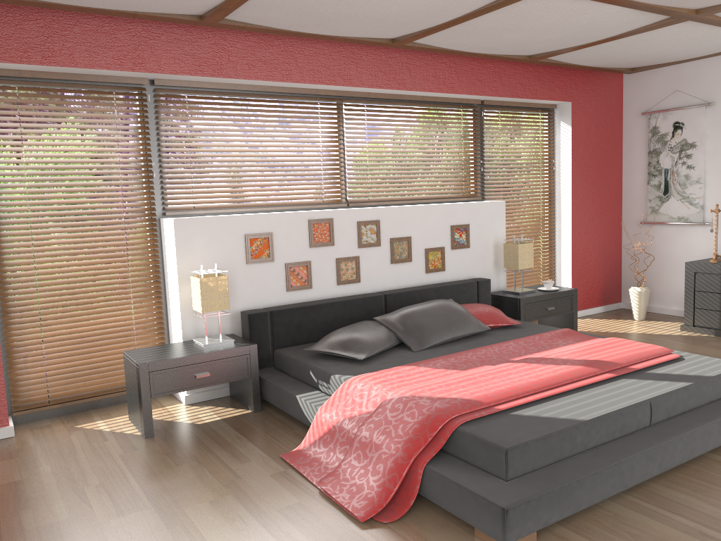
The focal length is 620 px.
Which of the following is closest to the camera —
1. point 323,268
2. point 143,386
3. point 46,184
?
point 143,386

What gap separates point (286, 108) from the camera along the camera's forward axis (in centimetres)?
456

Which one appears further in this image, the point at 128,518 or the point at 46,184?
the point at 46,184

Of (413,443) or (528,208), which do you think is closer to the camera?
(413,443)

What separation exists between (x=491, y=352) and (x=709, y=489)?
1.34 metres

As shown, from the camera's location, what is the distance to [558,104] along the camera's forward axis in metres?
6.09

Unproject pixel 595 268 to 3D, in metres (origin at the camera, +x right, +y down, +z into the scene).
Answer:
(2.39, -0.03, 6.35)

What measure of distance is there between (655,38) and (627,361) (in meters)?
2.62

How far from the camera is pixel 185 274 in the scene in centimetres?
398

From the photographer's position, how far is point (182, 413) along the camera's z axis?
12.7 feet

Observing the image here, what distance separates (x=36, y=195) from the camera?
3747 mm

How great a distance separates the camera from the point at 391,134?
16.7 ft

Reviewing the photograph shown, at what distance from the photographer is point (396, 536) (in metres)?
2.38

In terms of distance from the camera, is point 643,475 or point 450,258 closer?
point 643,475

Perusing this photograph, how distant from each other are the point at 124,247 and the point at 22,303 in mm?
680

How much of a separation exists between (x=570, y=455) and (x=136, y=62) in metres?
3.27

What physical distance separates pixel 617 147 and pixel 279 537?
5.46m

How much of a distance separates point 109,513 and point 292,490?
0.77 metres

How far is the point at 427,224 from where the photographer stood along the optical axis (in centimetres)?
501

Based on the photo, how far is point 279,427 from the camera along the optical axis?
11.7 ft

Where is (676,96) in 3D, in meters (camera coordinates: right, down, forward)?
(2.99, -1.64, 5.92)

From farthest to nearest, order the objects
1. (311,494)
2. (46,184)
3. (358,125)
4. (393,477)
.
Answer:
1. (358,125)
2. (46,184)
3. (311,494)
4. (393,477)

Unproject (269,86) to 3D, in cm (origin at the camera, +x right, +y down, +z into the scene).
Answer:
(-65, -131, 446)
